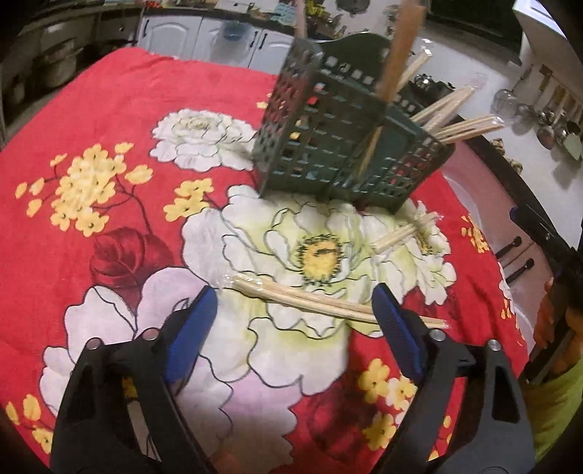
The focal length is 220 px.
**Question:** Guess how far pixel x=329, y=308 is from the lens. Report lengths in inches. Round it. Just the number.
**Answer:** 5

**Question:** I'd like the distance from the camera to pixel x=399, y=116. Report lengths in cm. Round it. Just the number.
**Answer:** 17

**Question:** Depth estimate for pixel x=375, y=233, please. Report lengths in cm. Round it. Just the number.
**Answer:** 20

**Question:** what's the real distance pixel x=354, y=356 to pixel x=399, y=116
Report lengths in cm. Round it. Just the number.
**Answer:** 20

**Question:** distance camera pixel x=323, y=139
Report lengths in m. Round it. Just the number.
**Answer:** 0.15

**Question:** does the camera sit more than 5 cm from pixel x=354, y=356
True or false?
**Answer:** True

